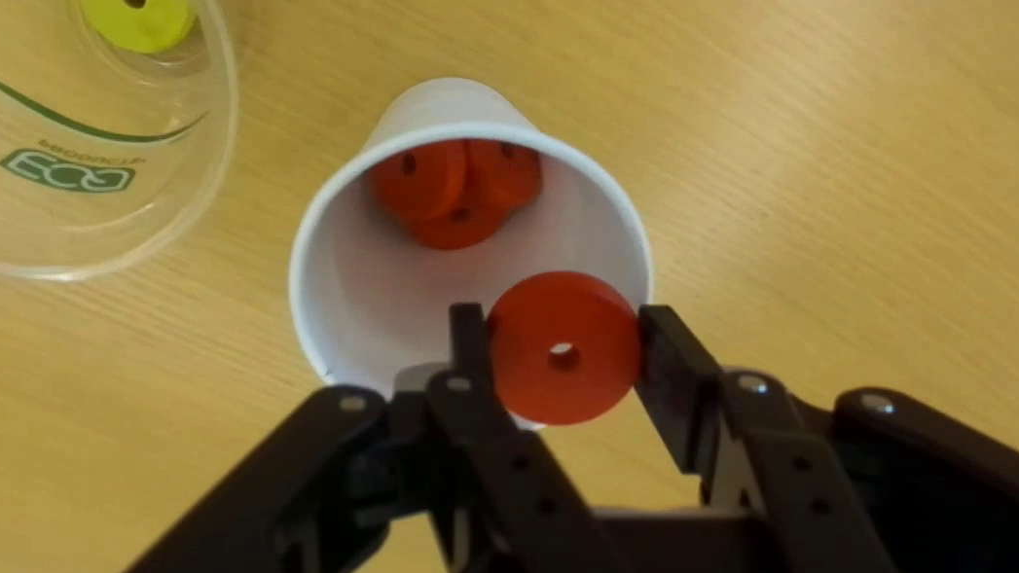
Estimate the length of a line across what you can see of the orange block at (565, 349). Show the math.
Physical span ≈ 3.6 cm
Endpoints: (559, 272), (572, 424)
Span in the image = √((572 - 559)² + (424 - 272)²) = 153 px
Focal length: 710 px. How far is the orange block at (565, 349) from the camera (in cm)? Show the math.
Distance = focal length · physical span / span in the image = 710 · 3.6 / 153 = 16.7 cm
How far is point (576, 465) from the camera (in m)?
0.347
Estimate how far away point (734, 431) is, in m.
0.109
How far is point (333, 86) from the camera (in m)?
0.260
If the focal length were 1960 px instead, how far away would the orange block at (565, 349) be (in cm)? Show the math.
Distance = focal length · physical span / span in the image = 1960 · 3.6 / 153 = 46.1 cm
